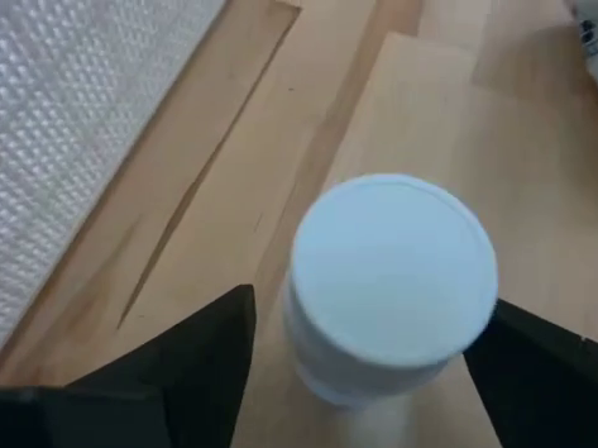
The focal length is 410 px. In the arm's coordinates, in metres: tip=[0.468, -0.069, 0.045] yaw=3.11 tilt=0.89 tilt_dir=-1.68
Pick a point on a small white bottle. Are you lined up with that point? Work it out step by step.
Small white bottle: pixel (391, 294)
Spot straight below the gripper: (357, 302)
Offset right in the picture: about -0.003 m
Offset up in the picture: about -0.016 m
Picture right, in the arm's axes = (cos(yaw), sin(yaw)) = (cos(3.11), sin(3.11)) = (-1.000, 0.032)
Picture up, in the arm's axes = (-sin(yaw), cos(yaw)) = (-0.032, -1.000)
Move = offset right * picture right + offset up * picture up = -0.003 * (-1.000, 0.032) + (-0.016) * (-0.032, -1.000) = (0.004, 0.016) m
Target = tip + move = (0.468, -0.069) + (0.004, 0.016) = (0.472, -0.053) m
Length of the move = sqrt(0.004^2 + 0.016^2) = 0.016 m
Lined up (within 0.02 m)? 0.016 < 0.02, so yes
